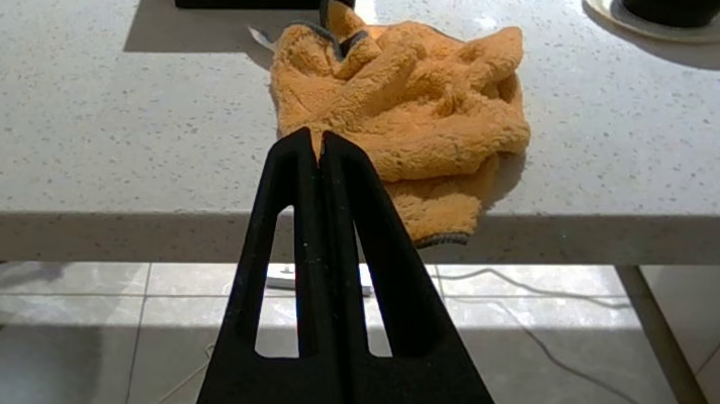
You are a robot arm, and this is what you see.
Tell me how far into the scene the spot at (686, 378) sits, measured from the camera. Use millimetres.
That's 1331 millimetres.
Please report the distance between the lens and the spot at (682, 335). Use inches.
Estimated at 52.9 inches.
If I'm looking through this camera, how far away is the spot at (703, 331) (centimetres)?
It's about 127.6 centimetres away.
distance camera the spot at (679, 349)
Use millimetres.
Depth: 1373 millimetres.
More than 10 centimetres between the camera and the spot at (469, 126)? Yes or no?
yes
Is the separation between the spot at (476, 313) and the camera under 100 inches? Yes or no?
yes
